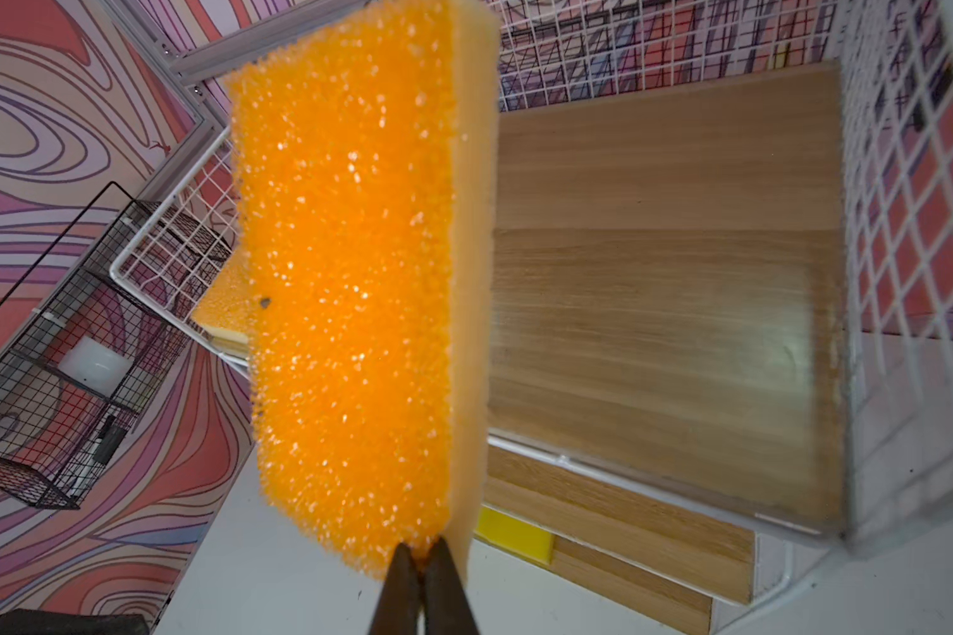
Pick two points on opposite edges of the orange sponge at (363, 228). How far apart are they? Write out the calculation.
Actual span ≈ 10.8 cm
Edge pixels: (360, 568), (365, 8)
Span in pixels = √((365 − 360)² + (568 − 8)²) = 560 px
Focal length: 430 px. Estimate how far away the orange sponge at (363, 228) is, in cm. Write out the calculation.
Depth = focal length × actual span ÷ span in pixels = 430 × 10.8 ÷ 560 = 8.3 cm
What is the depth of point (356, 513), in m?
0.095
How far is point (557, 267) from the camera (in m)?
0.188
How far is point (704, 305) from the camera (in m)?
0.151
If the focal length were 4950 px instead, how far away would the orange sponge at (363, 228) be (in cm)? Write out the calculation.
Depth = focal length × actual span ÷ span in pixels = 4950 × 10.8 ÷ 560 = 95.5 cm
